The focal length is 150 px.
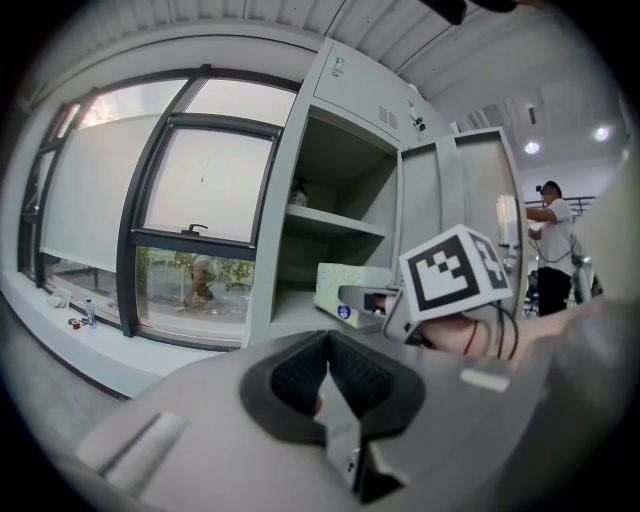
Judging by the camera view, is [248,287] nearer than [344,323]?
No

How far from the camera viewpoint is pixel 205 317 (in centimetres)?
79.5

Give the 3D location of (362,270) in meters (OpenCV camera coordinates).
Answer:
(0.058, 0.021, 0.210)

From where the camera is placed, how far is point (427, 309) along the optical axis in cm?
10.3

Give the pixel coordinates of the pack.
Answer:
(341, 284)

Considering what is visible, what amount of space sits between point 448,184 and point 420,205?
7.2 centimetres

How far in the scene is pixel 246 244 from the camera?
79.2cm

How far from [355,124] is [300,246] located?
0.468 m

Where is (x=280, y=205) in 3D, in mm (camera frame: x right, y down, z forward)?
(-63, -76, 217)

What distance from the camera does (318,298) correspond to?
28.7 cm

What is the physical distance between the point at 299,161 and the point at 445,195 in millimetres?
419

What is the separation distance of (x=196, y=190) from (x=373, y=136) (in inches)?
38.40

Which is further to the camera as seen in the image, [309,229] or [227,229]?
[227,229]

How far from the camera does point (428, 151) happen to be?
266mm

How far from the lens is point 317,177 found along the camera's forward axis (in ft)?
1.790

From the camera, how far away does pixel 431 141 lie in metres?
0.249

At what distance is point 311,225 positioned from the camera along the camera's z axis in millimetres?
367

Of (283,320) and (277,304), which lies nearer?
(283,320)
